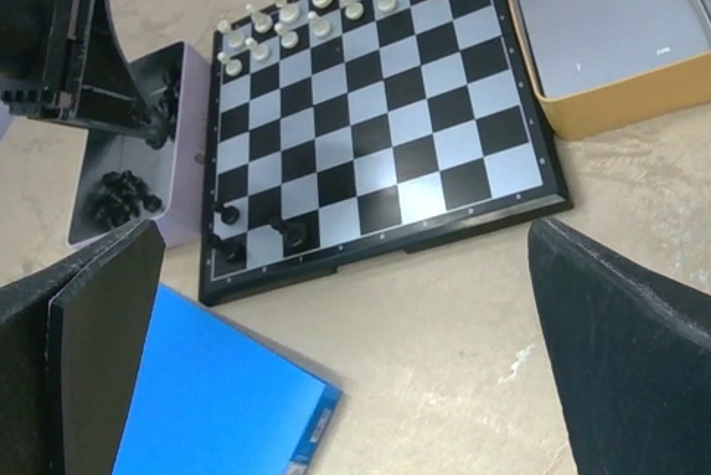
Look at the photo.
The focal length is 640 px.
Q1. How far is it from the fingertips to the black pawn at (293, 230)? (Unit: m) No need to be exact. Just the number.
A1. 0.32

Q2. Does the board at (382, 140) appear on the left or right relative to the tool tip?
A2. right

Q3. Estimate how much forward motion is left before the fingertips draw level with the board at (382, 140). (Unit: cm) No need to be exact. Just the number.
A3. 23

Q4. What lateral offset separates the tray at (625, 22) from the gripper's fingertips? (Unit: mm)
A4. right by 192

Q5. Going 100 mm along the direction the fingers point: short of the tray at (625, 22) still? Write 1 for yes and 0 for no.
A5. 1

